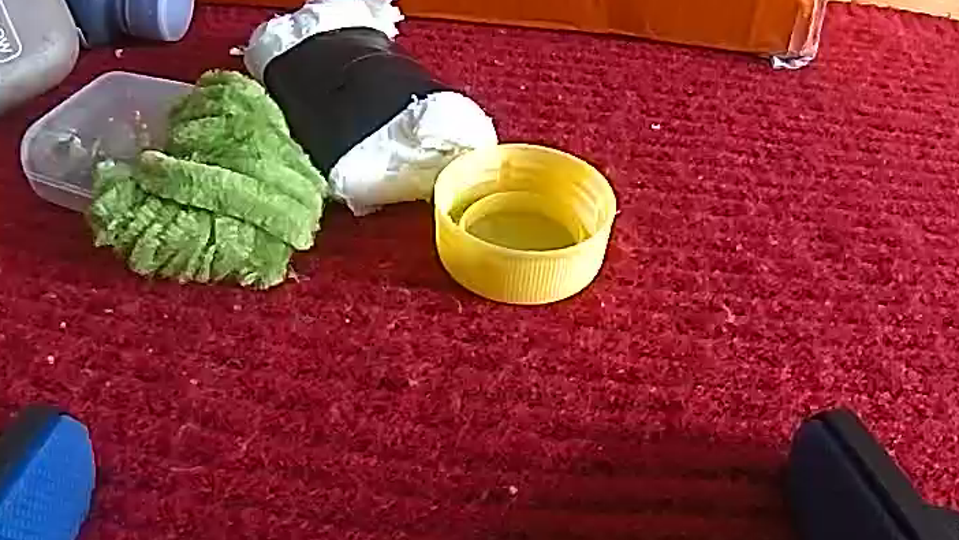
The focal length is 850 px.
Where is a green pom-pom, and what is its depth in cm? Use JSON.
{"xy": [232, 192], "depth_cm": 12.8}
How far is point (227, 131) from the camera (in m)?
0.136
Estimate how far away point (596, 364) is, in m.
0.126
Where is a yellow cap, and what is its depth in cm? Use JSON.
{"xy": [521, 216], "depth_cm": 15.0}
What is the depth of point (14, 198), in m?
0.158
